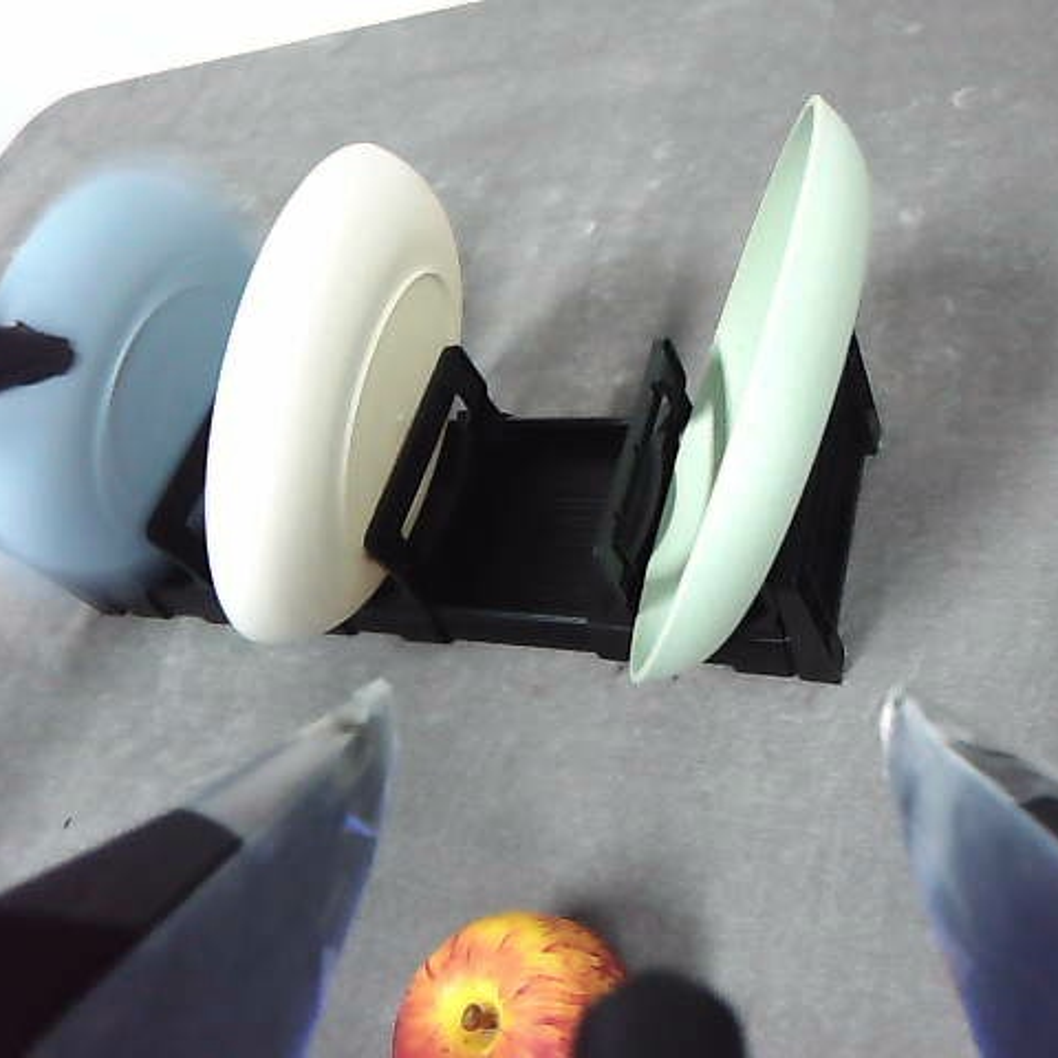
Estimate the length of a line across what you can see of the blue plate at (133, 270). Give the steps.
Real size ≈ 17.2 cm
Opposite edges: (42, 571), (151, 169)
Size in pixels = √((151 - 42)² + (571 - 169)²) = 417 px
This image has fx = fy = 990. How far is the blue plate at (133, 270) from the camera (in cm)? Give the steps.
Distance = focal length · real size / size in pixels = 990 · 17.2 / 417 = 40.8 cm
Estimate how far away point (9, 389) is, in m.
0.351
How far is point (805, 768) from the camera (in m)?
0.361
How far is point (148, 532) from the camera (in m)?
0.433
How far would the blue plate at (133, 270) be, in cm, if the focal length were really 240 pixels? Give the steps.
Distance = focal length · real size / size in pixels = 240 · 17.2 / 417 = 9.9 cm
